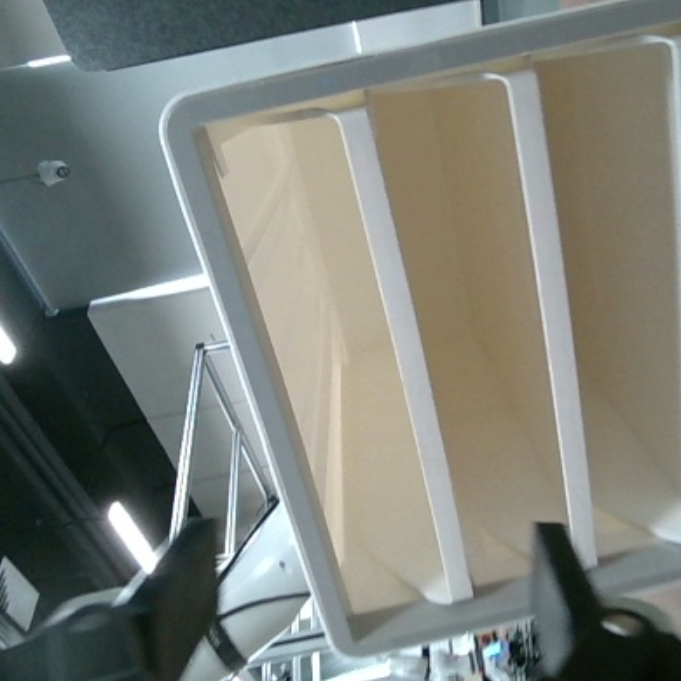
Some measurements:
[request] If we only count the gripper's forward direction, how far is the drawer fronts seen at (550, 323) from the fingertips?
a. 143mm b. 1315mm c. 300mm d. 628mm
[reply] a.
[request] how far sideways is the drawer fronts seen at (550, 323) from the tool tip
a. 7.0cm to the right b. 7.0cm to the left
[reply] a.
